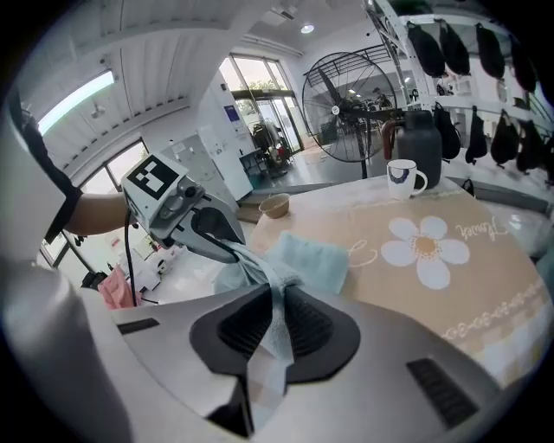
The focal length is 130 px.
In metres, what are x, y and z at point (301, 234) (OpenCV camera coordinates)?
(0.058, 0.038, 0.340)

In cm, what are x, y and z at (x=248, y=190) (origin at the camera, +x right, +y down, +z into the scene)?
(-73.0, -66.3, 291.5)

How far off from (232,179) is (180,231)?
277.6 cm

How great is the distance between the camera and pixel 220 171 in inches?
96.51

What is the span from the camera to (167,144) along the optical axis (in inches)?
67.76

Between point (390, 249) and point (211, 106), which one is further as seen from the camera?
point (211, 106)

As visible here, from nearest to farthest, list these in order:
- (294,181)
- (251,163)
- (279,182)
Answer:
(294,181) → (279,182) → (251,163)

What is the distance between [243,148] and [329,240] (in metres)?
3.553

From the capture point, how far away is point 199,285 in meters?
1.543

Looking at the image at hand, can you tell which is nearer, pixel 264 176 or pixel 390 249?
pixel 390 249

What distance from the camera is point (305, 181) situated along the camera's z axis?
2.085 m

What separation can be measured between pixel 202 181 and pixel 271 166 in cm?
202.1

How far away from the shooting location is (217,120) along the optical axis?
2.506 m

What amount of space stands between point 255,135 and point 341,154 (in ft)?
10.117

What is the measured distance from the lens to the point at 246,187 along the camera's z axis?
2.870 m

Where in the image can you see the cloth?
(299, 260)

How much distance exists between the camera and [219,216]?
0.210 metres

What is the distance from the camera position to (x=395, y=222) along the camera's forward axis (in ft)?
0.772
